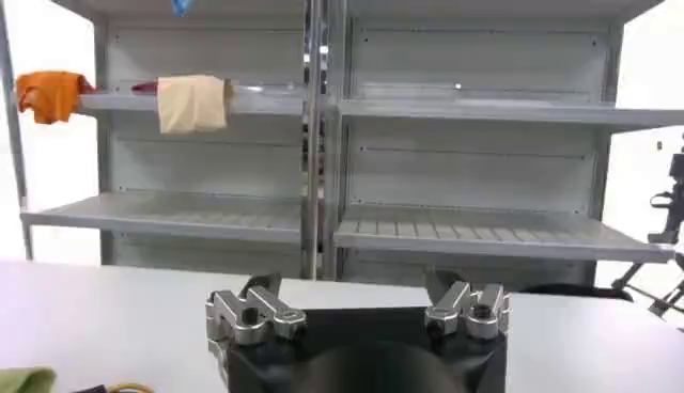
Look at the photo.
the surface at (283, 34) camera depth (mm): 1302
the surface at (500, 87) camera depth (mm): 1245
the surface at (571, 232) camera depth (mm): 1068
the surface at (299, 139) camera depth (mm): 1331
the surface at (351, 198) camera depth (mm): 1348
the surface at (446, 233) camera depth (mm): 1024
